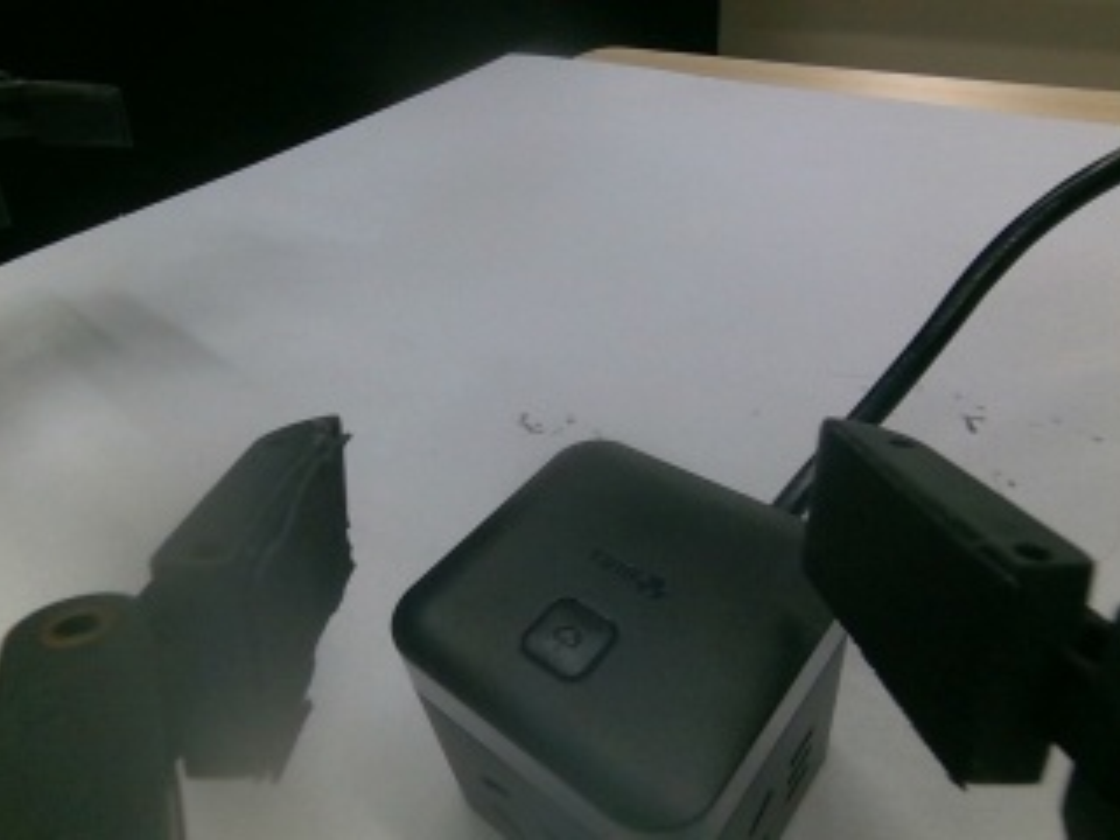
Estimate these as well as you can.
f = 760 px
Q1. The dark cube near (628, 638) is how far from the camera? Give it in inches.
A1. 4 in

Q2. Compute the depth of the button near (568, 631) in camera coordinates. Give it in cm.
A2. 12 cm

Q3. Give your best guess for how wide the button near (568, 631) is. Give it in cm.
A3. 1 cm

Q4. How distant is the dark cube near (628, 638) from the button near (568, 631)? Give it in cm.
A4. 1 cm

